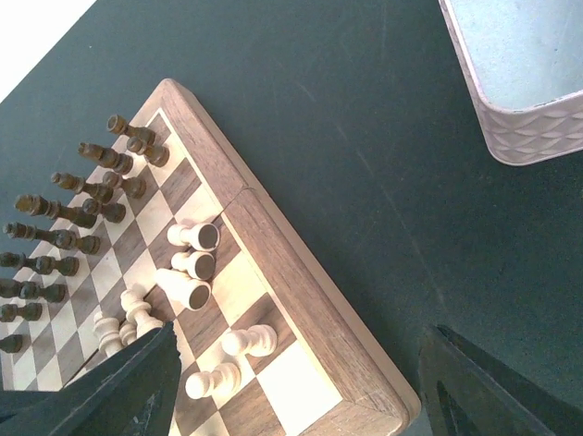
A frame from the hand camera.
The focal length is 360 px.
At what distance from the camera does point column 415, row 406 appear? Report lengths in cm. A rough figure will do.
approx. 15 cm
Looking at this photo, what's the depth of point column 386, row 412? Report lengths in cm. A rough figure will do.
approx. 15 cm
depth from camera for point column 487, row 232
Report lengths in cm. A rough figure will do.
approx. 16 cm
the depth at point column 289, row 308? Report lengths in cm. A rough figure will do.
approx. 18 cm
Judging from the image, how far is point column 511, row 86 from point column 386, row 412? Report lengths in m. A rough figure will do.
approx. 0.16 m
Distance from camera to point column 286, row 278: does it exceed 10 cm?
yes
